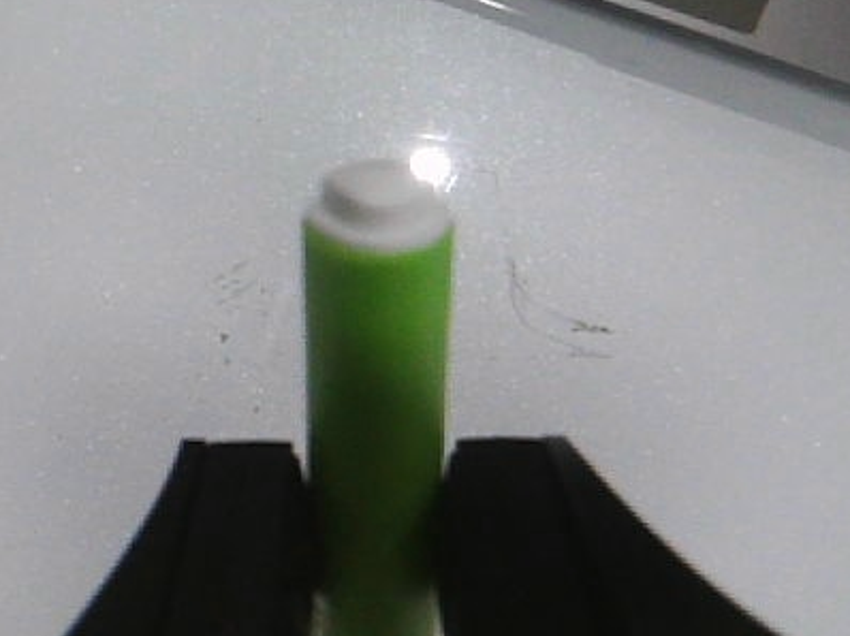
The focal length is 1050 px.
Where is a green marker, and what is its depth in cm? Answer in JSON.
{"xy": [381, 229], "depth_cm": 9.8}
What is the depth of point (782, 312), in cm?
26.4
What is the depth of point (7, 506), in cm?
25.3
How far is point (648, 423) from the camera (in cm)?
25.4
